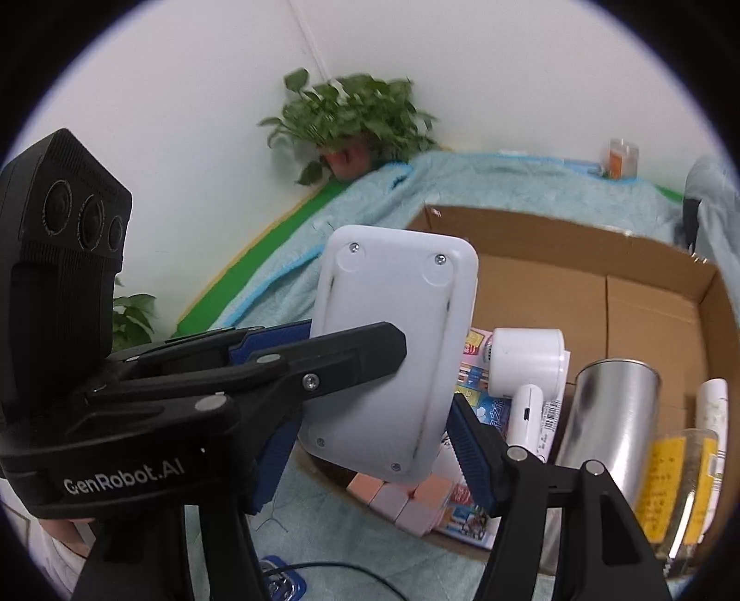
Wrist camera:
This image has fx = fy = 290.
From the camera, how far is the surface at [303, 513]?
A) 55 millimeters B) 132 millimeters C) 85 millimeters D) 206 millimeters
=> D)
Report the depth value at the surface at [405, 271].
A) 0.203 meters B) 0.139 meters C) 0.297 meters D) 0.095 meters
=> D)
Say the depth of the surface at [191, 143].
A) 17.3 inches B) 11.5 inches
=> A)
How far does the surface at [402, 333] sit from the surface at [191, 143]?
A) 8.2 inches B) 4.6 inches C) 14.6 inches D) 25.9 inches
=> D)
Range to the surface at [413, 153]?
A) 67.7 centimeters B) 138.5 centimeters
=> A)
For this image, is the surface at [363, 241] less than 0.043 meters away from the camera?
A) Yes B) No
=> B)
